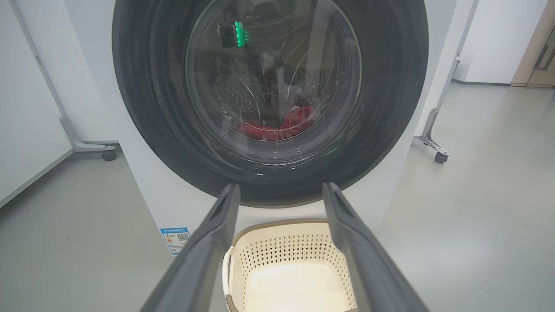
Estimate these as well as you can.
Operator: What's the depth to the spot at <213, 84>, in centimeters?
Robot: It's 39 centimeters away.
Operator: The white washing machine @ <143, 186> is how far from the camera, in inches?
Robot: Roughly 17 inches.
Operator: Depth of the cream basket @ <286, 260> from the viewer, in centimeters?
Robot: The cream basket @ <286, 260> sits about 57 centimeters away.
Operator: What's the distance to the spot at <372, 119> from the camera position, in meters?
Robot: 0.38 meters.
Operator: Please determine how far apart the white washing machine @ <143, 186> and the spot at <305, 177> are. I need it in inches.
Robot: Roughly 14 inches in a straight line.
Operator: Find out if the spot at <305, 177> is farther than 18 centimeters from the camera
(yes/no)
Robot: yes
